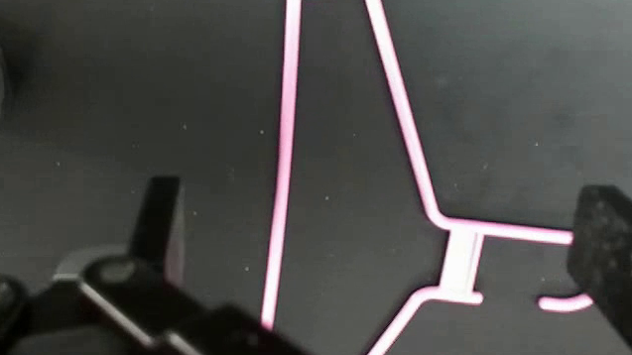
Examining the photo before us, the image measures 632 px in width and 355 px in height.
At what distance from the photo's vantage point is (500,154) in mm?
421

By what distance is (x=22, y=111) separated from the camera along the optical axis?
1.399 ft

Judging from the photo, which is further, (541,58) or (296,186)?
(296,186)

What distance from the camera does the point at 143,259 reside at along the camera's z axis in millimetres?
124

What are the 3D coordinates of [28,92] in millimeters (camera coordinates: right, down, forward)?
(-173, -51, 421)

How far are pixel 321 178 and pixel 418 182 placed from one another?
0.06m

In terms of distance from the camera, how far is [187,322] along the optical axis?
9.7 centimetres

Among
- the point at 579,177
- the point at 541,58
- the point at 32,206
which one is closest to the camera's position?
the point at 541,58

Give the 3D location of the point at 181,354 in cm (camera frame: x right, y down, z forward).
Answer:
(-1.7, 2.2, 9.1)

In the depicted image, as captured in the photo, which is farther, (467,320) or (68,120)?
(467,320)

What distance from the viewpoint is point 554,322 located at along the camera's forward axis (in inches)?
18.55

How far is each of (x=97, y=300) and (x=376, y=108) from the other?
318 millimetres

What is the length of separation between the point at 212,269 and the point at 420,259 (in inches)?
5.13

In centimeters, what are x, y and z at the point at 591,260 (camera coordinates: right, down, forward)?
(5.7, 1.7, 16.1)

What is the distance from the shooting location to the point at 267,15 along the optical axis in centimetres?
39.1

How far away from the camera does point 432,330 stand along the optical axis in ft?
1.58

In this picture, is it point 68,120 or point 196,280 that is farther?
point 196,280

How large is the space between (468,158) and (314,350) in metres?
0.17

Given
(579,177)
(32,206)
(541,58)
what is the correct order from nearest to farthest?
(541,58) → (579,177) → (32,206)

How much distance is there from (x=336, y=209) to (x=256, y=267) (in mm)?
67

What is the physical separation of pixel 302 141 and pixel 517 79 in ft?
0.40

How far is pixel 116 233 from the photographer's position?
462 millimetres

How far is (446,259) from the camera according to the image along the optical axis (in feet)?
1.48
